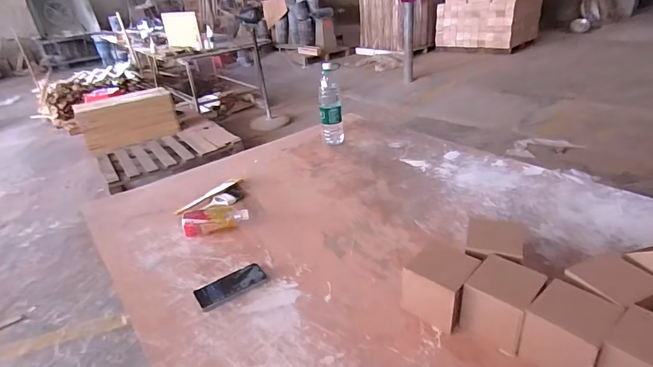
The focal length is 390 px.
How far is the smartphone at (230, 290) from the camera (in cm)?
90.2
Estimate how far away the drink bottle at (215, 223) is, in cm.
111.2
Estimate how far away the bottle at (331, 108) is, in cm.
156.3
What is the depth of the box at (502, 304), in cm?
73.2
